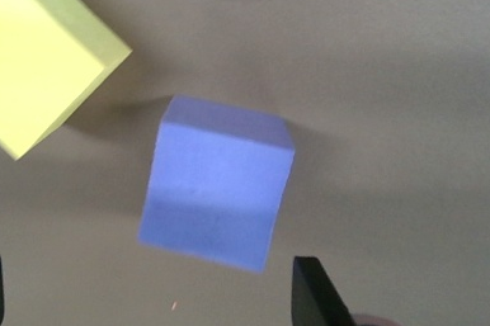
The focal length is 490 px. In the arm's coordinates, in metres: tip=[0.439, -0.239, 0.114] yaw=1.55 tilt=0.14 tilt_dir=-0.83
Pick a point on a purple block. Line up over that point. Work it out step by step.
Purple block: at (217, 182)
Going straight down, the gripper lands at: (168, 211)
Gap right in the picture ≈ 0.023 m
Gap up in the picture ≈ 0.015 m
Picture right, in the arm's axes = (cos(yaw), sin(yaw)) = (cos(1.55), sin(1.55)) = (0.021, 1.000)
Picture up, in the arm's axes = (-sin(yaw), cos(yaw)) = (-1.000, 0.021)
Move = gap right × picture right + gap up × picture up = 0.023 × (0.021, 1.000) + 0.015 × (-1.000, 0.021) = (-0.015, 0.023) m
Goal = tip + move = (0.439, -0.239) + (-0.015, 0.023) = (0.424, -0.216) m
Distance to move = √((-0.015)² + 0.023²) = 0.027 m
Lined up to begin with (within 0.02 m)? 0.027 ≥ 0.02, so no
